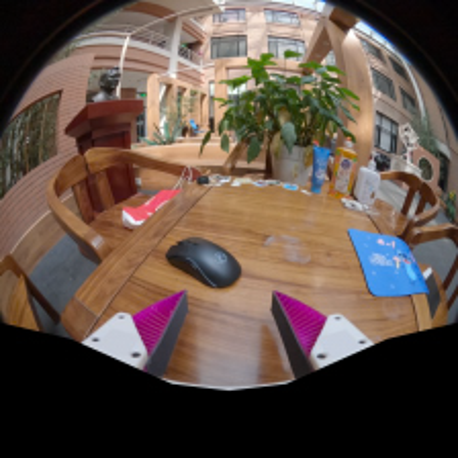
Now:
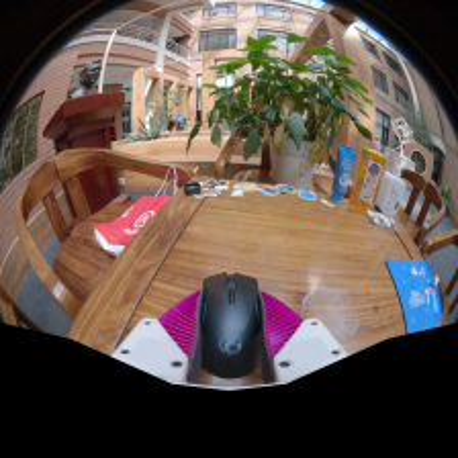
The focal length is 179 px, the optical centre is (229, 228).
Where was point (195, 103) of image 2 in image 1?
[207, 110]
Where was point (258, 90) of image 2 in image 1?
[260, 103]
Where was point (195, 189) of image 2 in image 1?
[204, 180]
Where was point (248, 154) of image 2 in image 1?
[250, 158]
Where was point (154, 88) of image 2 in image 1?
[168, 94]
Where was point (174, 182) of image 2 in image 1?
[189, 179]
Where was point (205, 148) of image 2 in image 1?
[215, 153]
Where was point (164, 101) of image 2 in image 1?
[178, 107]
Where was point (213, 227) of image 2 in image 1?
[215, 203]
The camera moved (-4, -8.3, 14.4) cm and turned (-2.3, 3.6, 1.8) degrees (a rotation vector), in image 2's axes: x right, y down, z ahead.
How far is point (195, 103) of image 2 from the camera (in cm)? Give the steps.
In image 1: (207, 110)
Lens distortion: too large to triangulate
Depth by eye ≈ 516.9 cm
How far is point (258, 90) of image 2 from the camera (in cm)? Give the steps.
In image 1: (260, 103)
Lens distortion: too large to triangulate
Depth by eye ≈ 63.8 cm
